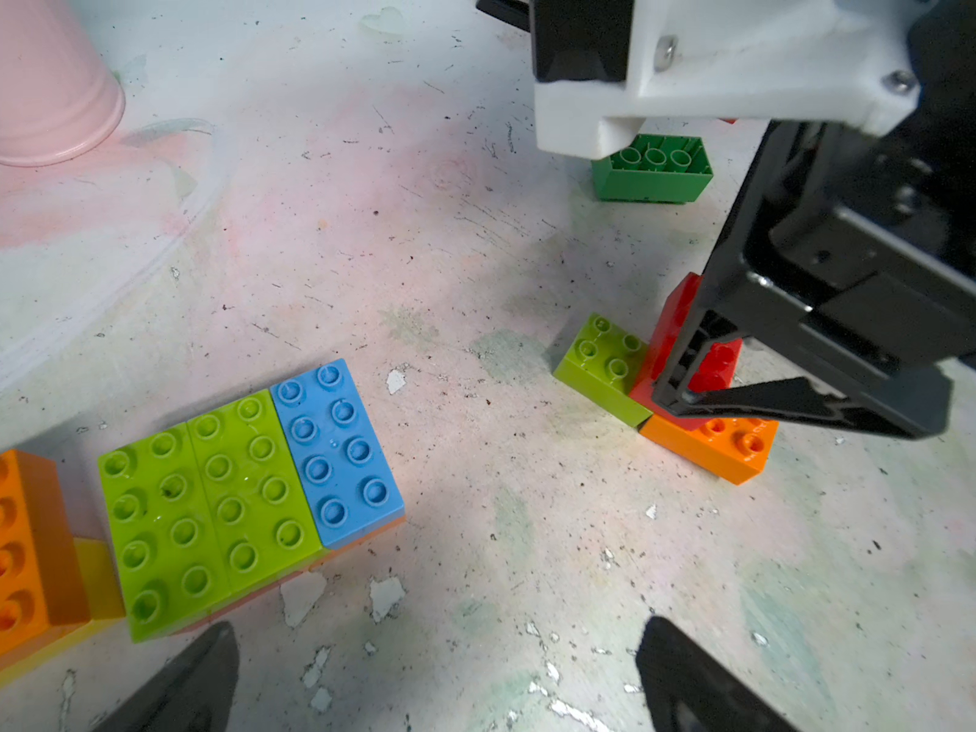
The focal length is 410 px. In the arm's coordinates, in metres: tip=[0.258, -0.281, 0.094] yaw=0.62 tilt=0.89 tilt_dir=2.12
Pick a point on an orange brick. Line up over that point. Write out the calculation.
Orange brick: at (7, 593)
Where the gripper would land: (422, 607)
Offset right in the image ≈ -0.138 m
Offset up in the image ≈ 0.006 m
Image right, in the arm's axes = (cos(yaw), sin(yaw)) = (cos(0.62), sin(0.62)) = (0.814, 0.581)
Image up, in the arm's axes = (-sin(yaw), cos(yaw)) = (-0.581, 0.814)
Move = offset right * image right + offset up * image up = -0.138 * (0.814, 0.581) + 0.006 * (-0.581, 0.814) = (-0.116, -0.075) m
Target = tip + move = (0.258, -0.281) + (-0.116, -0.075) = (0.142, -0.356) m
Length of the move = sqrt((-0.116)^2 + (-0.075)^2) = 0.138 m
Lined up to begin with (within 0.02 m)? 0.138 >= 0.02, so no
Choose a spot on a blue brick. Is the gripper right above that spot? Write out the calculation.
Blue brick: at (352, 491)
Where the gripper would land: (422, 607)
Offset right in the image ≈ -0.028 m
Offset up in the image ≈ 0.037 m
Image right, in the arm's axes = (cos(yaw), sin(yaw)) = (cos(0.62), sin(0.62)) = (0.814, 0.581)
Image up, in the arm's axes = (-sin(yaw), cos(yaw)) = (-0.581, 0.814)
Move = offset right * image right + offset up * image up = -0.028 * (0.814, 0.581) + 0.037 * (-0.581, 0.814) = (-0.044, 0.014) m
Target = tip + move = (0.258, -0.281) + (-0.044, 0.014) = (0.214, -0.267) m
Length of the move = sqrt((-0.044)^2 + 0.014^2) = 0.046 m
Lined up (within 0.02 m)? 0.046 >= 0.02, so no
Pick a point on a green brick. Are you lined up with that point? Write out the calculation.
Green brick: at (600, 364)
Where the gripper would land: (422, 607)
Offset right in the image ≈ 0.083 m
Offset up in the image ≈ 0.098 m
Image right, in the arm's axes = (cos(yaw), sin(yaw)) = (cos(0.62), sin(0.62)) = (0.814, 0.581)
Image up, in the arm's axes = (-sin(yaw), cos(yaw)) = (-0.581, 0.814)
Move = offset right * image right + offset up * image up = 0.083 * (0.814, 0.581) + 0.098 * (-0.581, 0.814) = (0.011, 0.128) m
Target = tip + move = (0.258, -0.281) + (0.011, 0.128) = (0.269, -0.153) m
Length of the move = sqrt(0.011^2 + 0.128^2) = 0.128 m
Lined up (within 0.02 m)? 0.128 >= 0.02, so no
